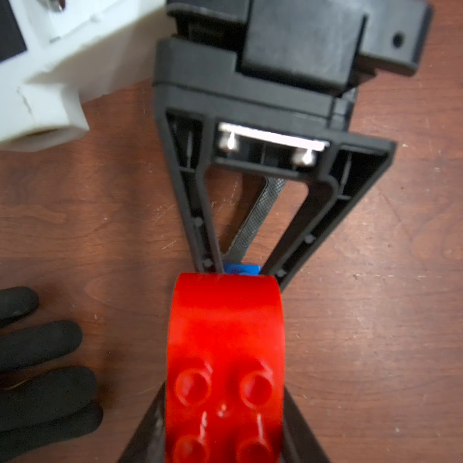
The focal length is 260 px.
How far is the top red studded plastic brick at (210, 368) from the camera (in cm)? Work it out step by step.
Physical span ≈ 3.2 cm
Edge pixels: (167, 367), (284, 370)
Apparent span = √((284 − 167)² + (370 − 367)²) = 117 px
Distance = focal length × physical span ÷ apparent span = 260 × 3.2 ÷ 117 = 7.1 cm
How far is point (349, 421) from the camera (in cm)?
16.3
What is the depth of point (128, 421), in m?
0.168
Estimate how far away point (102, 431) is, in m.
0.168
